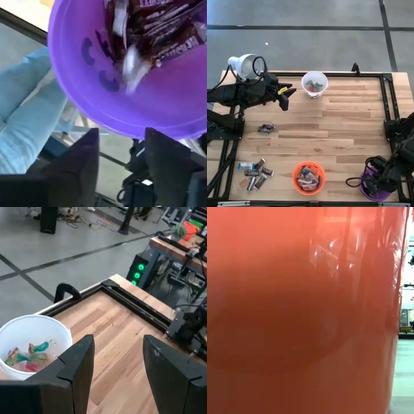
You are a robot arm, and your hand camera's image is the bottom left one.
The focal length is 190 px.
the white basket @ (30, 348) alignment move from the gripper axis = left: 18 centimeters; down: 16 centimeters
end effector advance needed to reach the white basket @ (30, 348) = 27 centimeters
